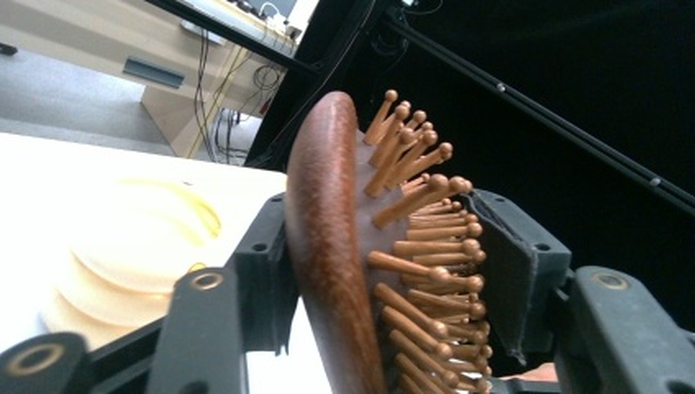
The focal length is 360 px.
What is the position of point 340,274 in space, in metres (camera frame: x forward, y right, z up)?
(0.067, -0.002, -0.015)

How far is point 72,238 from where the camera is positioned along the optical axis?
0.21 metres

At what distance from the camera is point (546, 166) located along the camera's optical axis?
1.08m

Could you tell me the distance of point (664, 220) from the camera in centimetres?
91.5

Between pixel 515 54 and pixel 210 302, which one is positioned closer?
pixel 210 302

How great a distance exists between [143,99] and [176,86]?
0.62 meters

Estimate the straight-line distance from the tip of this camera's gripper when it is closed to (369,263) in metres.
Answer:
0.04

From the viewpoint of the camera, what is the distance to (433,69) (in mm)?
1337

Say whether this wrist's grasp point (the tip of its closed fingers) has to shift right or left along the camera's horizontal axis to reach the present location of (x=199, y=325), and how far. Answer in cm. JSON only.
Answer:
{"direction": "left", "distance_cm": 3.4}

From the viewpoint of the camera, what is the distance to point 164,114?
5.793 ft

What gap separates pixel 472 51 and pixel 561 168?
0.50 meters

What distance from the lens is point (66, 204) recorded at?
0.33 m

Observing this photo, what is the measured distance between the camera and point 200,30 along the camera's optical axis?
1316mm

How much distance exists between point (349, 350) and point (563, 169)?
3.829 feet

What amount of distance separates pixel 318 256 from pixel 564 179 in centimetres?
117.9

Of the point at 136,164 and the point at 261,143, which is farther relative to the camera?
the point at 261,143

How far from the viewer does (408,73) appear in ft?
4.63

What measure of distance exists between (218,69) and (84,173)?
1.23m

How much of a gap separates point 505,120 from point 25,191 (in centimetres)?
119.0

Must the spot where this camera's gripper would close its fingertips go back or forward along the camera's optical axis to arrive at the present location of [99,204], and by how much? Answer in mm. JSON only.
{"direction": "forward", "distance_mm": 99}

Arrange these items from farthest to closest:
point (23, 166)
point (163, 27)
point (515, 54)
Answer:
point (163, 27) → point (515, 54) → point (23, 166)

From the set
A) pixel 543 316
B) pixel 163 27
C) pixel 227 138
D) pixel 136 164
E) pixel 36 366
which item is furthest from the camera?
pixel 227 138

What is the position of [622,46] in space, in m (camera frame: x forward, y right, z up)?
(0.979, 0.760, 0.417)

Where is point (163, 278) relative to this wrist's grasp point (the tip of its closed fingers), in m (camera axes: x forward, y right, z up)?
(0.099, -0.121, -0.041)

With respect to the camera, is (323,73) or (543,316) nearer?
(543,316)

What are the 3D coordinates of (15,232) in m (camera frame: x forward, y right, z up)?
(0.277, -0.261, -0.028)

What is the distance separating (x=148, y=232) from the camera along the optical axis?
216 mm
